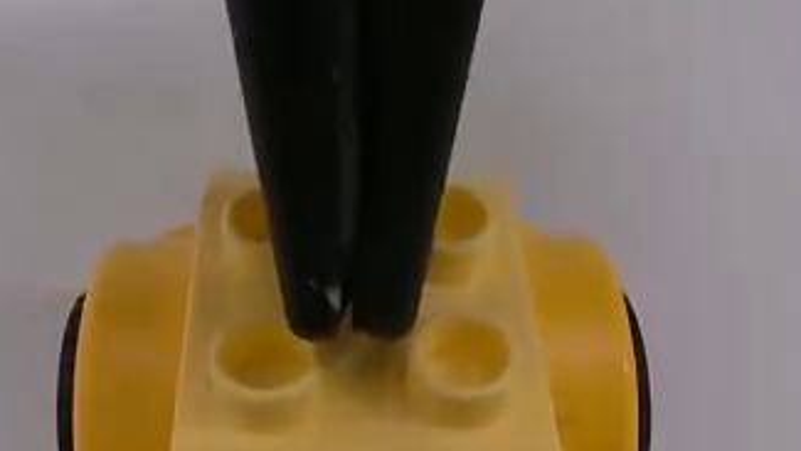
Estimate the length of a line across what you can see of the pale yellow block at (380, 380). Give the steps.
True size ≈ 3.1 cm
Opposite edges: (181, 380), (548, 380)
Apparent size = 548 − 181 = 367 px
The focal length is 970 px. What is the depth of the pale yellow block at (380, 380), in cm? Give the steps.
Distance = focal length × true size ÷ apparent size = 970 × 3.1 ÷ 367 = 8.2 cm
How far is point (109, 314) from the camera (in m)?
0.095
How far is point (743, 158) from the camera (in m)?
0.166
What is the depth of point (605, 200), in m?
0.158
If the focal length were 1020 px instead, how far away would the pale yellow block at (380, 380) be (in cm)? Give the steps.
Distance = focal length × true size ÷ apparent size = 1020 × 3.1 ÷ 367 = 8.6 cm
